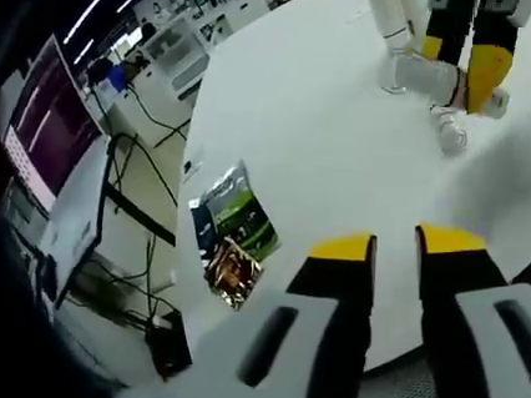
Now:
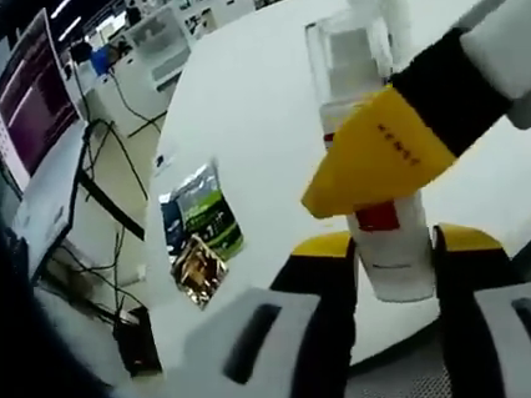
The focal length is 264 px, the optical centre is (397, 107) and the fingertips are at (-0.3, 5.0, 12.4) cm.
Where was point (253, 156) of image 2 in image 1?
[282, 154]
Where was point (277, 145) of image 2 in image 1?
[305, 141]
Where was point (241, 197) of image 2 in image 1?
[271, 197]
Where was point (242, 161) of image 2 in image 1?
[271, 159]
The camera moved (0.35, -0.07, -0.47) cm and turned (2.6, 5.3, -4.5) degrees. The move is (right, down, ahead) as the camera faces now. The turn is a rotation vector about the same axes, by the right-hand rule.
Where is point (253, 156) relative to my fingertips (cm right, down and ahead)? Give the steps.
Same point in image 1: (282, 154)
Lens distortion: too large to triangulate
Estimated depth: about 30.0 cm
Right of the camera: about -18.5 cm
Down from the camera: about 6.3 cm
From the fingertips = (right, down, depth) - fingertips = (-18.5, 6.3, 30.0) - (-0.3, 5.0, 12.4) = (-18.2, 1.3, 17.6) cm
Between the fingers? no
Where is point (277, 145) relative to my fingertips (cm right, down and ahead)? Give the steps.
Same point in image 1: (305, 141)
Lens distortion: small
With the camera's turn undone = (305, 141) rotated by (-2.6, -5.3, 4.5) degrees = (273, 146)
Disparity in x = 273 - 277 = -4 px, too small to triangulate
Estimated depth: about 31.1 cm
Right of the camera: about -15.4 cm
Down from the camera: about 4.8 cm
From the fingertips = (right, down, depth) - fingertips = (-15.4, 4.8, 31.1) - (-0.3, 5.0, 12.4) = (-15.1, -0.2, 18.7) cm
Between the fingers? no
